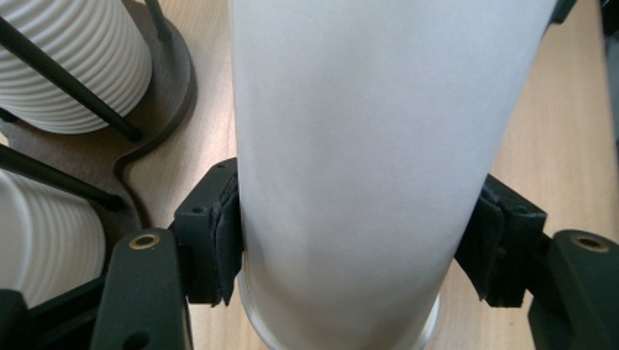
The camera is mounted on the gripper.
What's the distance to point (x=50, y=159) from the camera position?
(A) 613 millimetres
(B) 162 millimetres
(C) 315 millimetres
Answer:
B
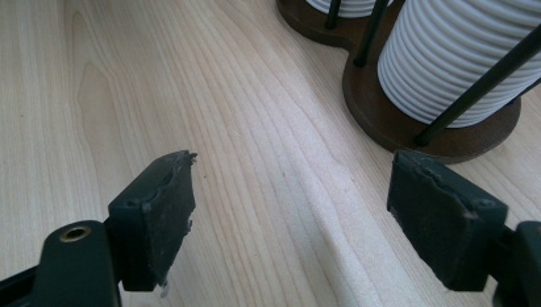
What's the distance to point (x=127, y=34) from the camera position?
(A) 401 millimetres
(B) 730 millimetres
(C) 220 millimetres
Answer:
C
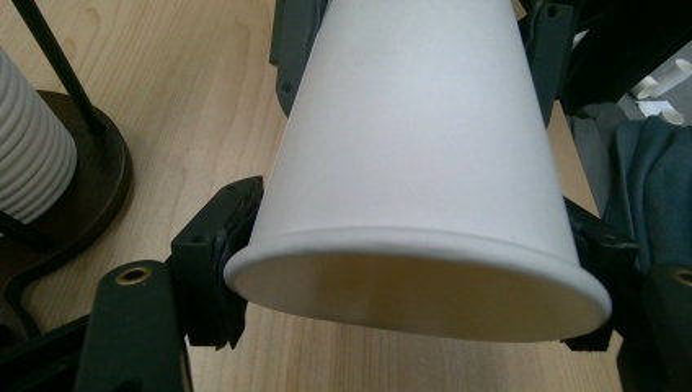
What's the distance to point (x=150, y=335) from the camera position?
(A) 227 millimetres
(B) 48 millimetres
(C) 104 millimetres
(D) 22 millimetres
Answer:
B
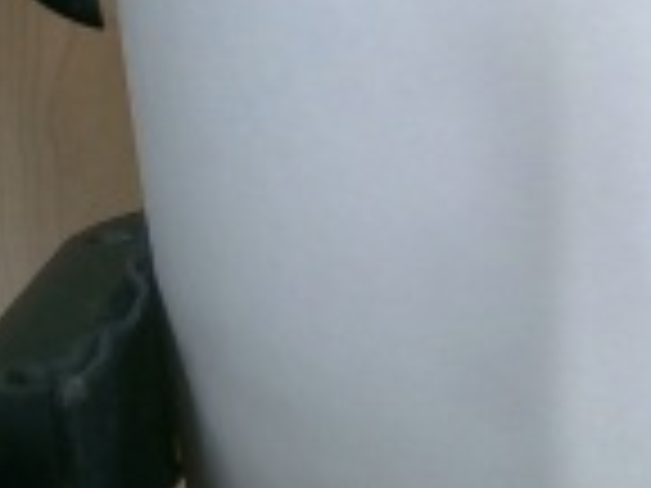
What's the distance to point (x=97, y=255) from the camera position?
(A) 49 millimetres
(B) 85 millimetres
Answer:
B
